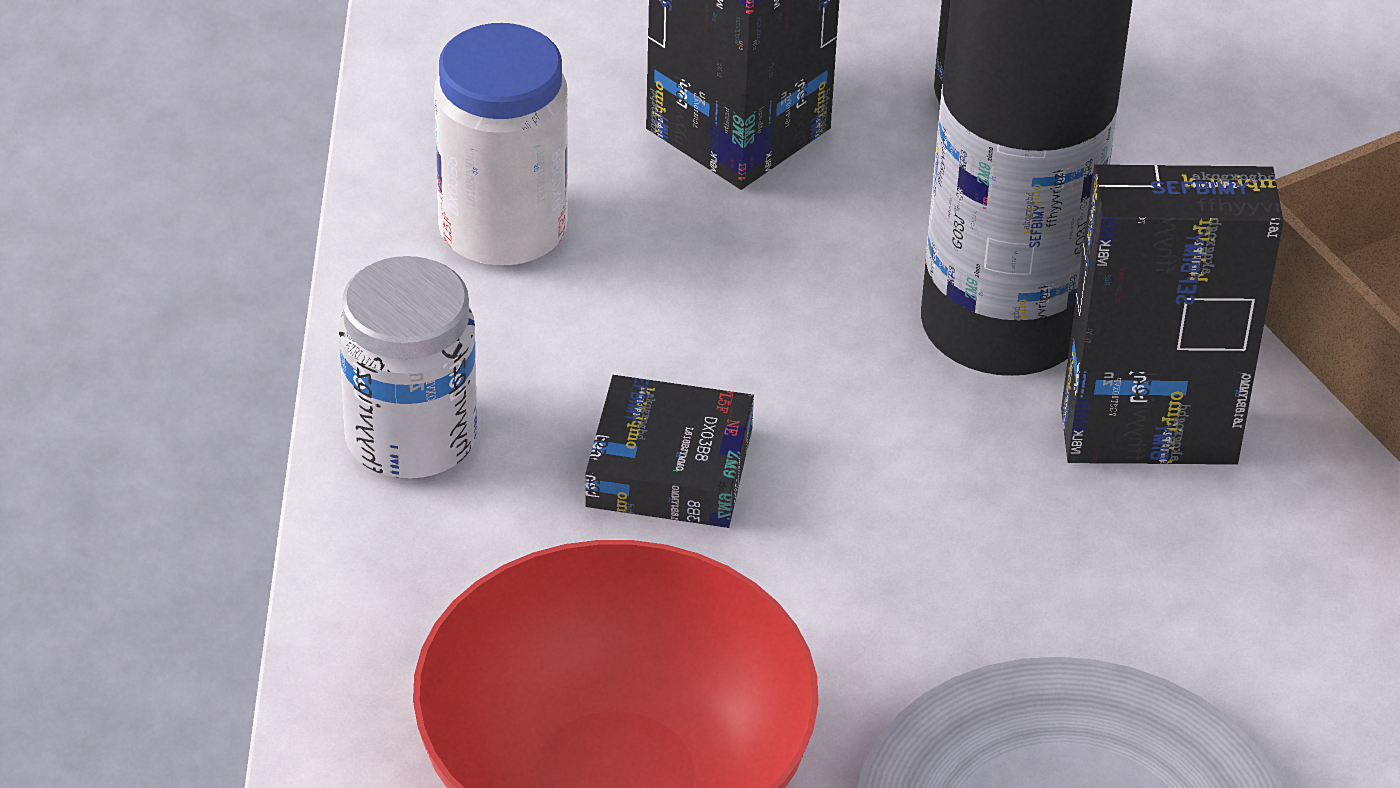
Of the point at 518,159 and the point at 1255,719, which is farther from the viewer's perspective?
the point at 518,159

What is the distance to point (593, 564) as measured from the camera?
5.724 ft

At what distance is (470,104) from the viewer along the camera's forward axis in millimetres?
1888

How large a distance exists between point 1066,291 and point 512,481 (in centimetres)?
30.0

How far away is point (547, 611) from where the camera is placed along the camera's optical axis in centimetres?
174.7

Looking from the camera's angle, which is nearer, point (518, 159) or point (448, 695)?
point (448, 695)

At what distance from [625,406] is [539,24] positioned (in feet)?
1.114

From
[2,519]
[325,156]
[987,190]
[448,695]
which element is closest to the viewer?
[448,695]

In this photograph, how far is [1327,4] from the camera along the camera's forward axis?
214.5 centimetres

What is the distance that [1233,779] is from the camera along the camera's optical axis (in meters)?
1.715

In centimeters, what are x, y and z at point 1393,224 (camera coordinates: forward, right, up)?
(199.3, 37.5, 9.2)

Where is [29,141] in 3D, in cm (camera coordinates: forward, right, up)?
(340.8, -62.0, 23.3)

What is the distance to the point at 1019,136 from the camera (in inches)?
71.03

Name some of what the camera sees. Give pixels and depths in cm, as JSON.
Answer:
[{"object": "box", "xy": [669, 451], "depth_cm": 183.6}]

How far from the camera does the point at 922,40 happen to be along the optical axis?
211.1 centimetres

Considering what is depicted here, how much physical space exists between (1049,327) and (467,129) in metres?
0.317

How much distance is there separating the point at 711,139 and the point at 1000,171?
23.7 centimetres

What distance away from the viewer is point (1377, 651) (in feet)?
5.873
